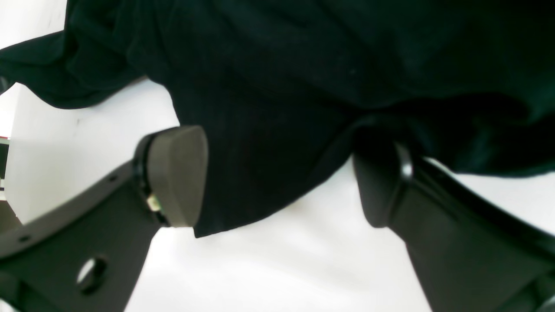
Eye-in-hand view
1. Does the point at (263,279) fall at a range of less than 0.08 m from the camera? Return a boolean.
False
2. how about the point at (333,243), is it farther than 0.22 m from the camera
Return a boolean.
False
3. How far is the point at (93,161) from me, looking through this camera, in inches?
Roughly 10.9 in from the viewpoint.
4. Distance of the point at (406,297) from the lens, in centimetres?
Its depth is about 11.1 cm.
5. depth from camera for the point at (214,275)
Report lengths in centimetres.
It's about 17.0 cm away.
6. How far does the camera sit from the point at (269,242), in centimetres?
Estimated at 14.9 cm.
